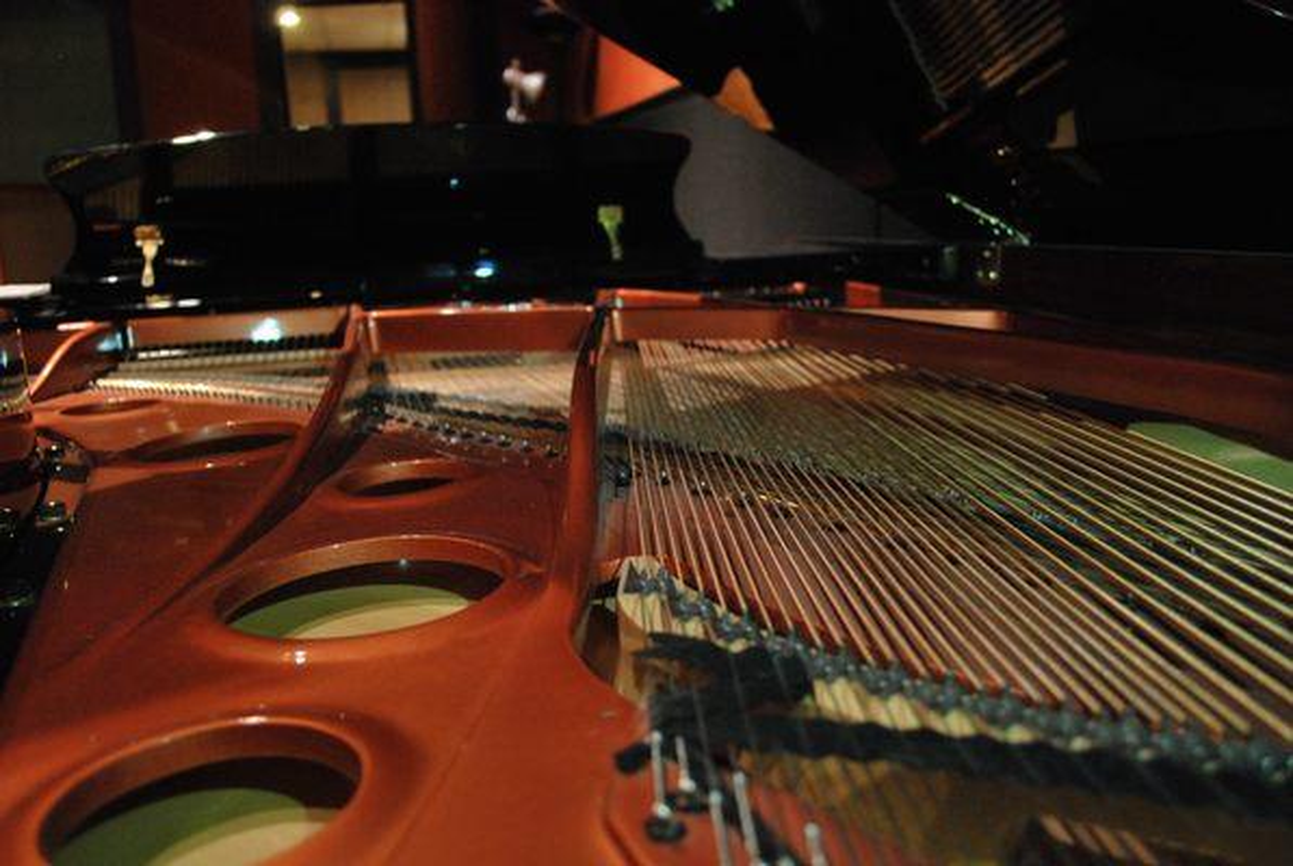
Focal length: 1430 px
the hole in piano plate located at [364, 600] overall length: 12 centimeters
